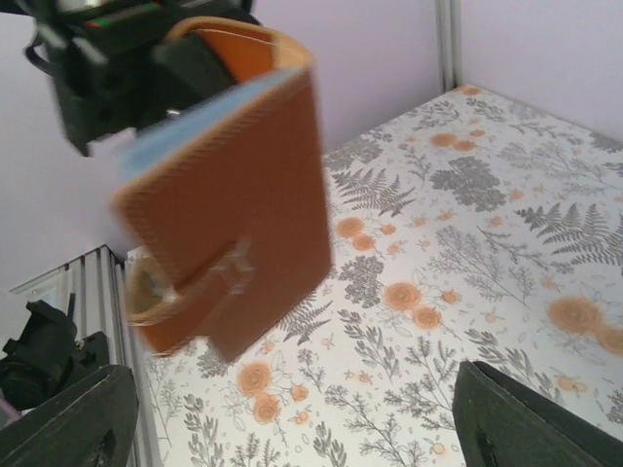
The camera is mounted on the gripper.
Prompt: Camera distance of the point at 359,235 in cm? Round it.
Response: 59

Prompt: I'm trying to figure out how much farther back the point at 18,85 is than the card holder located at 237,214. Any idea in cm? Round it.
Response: 42

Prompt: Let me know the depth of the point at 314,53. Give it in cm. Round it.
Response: 70

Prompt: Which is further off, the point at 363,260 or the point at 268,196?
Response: point at 363,260

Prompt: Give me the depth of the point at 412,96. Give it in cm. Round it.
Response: 83

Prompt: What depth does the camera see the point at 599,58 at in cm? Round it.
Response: 57

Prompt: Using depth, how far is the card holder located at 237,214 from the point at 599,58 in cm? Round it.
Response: 65

